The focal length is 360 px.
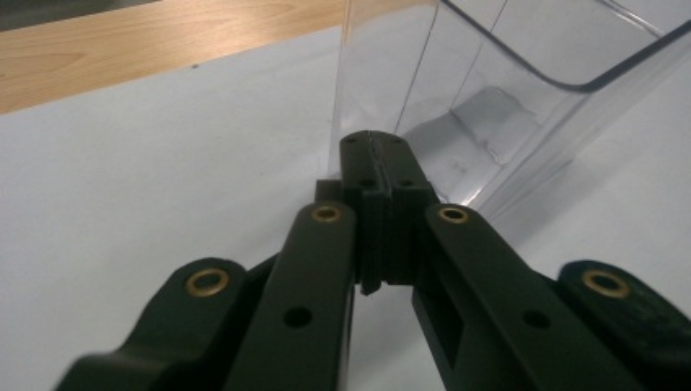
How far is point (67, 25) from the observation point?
22.9 centimetres

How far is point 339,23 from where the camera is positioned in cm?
25.9

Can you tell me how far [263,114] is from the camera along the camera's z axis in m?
0.179

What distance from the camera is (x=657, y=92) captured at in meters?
0.226

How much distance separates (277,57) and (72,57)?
13.0 cm

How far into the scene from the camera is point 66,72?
210 mm

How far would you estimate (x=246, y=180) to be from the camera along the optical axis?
15.8 cm

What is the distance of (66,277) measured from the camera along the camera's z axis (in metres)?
0.129

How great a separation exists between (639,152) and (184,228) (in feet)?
0.780

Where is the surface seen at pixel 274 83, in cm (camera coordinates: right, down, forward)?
(-3.8, -6.1, 19.1)

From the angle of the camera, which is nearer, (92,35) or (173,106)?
(173,106)

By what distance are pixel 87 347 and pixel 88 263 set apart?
0.102ft

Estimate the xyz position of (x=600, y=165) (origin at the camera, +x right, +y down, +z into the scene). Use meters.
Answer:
(0.136, -0.016, 0.187)

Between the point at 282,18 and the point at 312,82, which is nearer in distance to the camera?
the point at 312,82

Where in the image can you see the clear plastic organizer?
(522, 105)

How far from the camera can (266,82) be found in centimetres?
19.1

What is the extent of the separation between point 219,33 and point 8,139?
0.444 ft

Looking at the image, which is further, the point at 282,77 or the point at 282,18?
the point at 282,18
